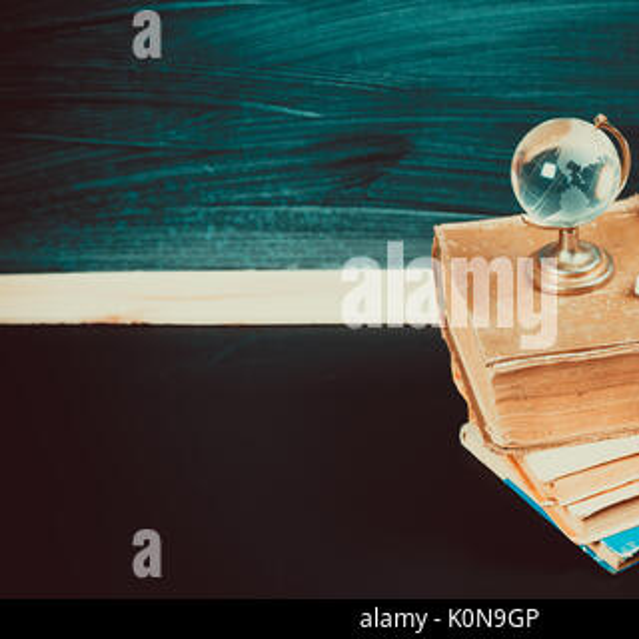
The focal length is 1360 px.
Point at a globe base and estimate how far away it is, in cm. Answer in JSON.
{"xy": [572, 266], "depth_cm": 71.1}
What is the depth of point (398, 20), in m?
0.825
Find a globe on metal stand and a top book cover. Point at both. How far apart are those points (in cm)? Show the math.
Globe on metal stand: pixel (570, 196), depth ≈ 68.3 cm
Top book cover: pixel (628, 308), depth ≈ 68.8 cm
Difference in the image plane ≈ 6.3 cm
Depth difference = 68.8 - 68.3 = 0.5 cm
Distance = √(difference in the image plane² + depth difference²) = √(6.3² + 0.5²) = 6.3 cm
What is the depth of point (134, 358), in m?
0.850
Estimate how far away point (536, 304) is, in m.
0.696
